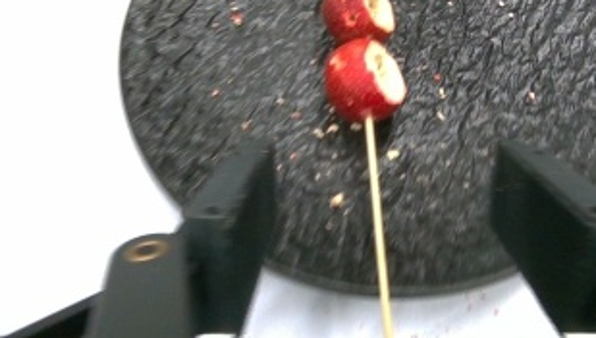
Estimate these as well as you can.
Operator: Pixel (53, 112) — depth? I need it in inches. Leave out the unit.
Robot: 7.2
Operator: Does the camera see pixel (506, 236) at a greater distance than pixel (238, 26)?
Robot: Nope.
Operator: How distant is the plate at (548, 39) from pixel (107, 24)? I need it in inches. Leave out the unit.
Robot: 7.9
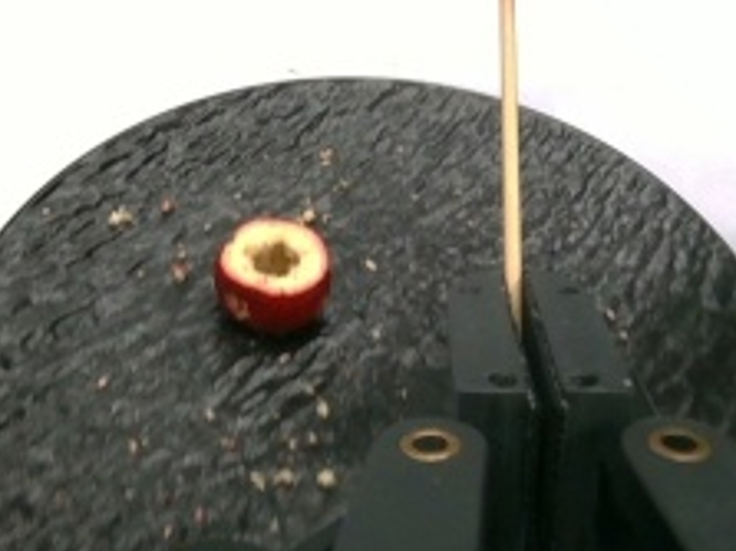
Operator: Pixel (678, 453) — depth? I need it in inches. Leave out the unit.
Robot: 2.6
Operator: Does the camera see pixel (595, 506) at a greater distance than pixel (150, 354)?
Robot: Nope.
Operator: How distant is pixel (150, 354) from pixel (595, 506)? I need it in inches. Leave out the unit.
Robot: 5.2
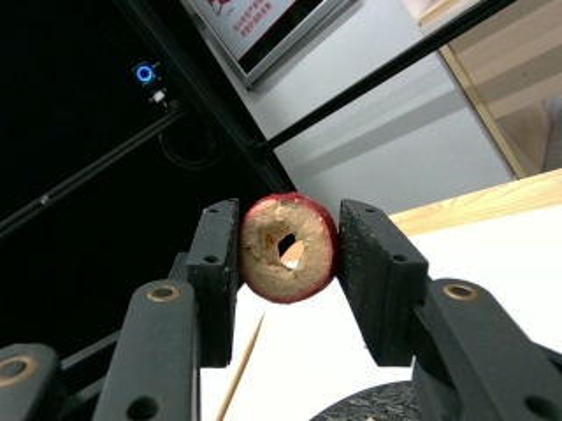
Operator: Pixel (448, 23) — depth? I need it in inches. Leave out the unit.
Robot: 37.5
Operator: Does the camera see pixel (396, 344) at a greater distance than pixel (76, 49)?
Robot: Nope.
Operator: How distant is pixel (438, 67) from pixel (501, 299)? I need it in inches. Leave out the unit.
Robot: 51.8
